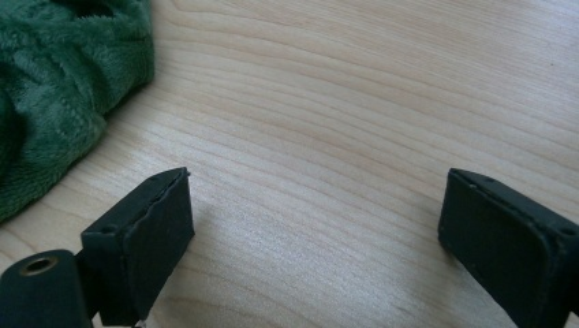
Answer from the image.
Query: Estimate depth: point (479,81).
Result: 13.1cm
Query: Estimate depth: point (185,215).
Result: 8.1cm
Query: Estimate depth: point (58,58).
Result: 10.7cm
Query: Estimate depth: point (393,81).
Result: 13.1cm
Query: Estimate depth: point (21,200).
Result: 10.2cm
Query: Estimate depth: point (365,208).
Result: 10.2cm
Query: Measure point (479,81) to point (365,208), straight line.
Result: 8.3cm
